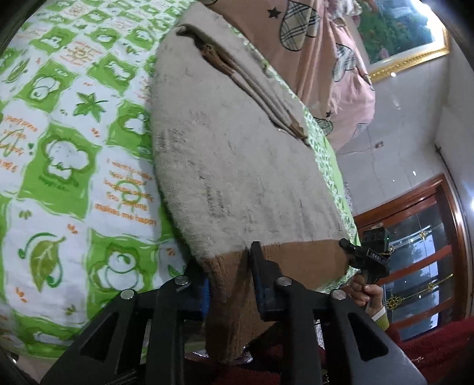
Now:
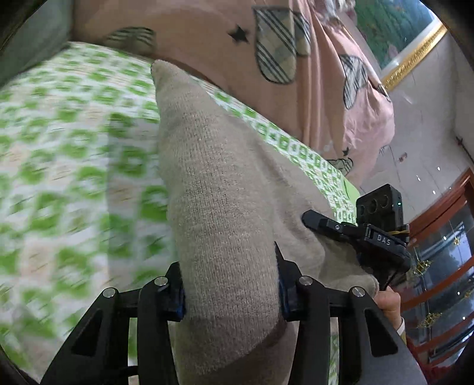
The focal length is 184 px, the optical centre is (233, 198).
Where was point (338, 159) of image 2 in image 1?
[321, 119]
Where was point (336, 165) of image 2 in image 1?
[320, 124]
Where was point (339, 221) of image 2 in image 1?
[316, 150]
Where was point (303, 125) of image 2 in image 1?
[299, 81]
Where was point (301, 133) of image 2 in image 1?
[297, 87]
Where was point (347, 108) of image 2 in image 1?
[334, 81]
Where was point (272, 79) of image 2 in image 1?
[286, 45]
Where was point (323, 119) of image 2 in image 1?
[314, 82]
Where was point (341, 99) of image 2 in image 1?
[330, 72]
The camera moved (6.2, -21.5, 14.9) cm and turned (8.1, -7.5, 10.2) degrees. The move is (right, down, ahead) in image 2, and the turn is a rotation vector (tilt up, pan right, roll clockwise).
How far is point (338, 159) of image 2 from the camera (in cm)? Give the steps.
Match in image 1: (321, 119)
Lens distortion: too large to triangulate
Depth: about 60.1 cm
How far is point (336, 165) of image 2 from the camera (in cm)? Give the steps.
Match in image 1: (320, 124)
Lens distortion: too large to triangulate
Depth: about 62.4 cm
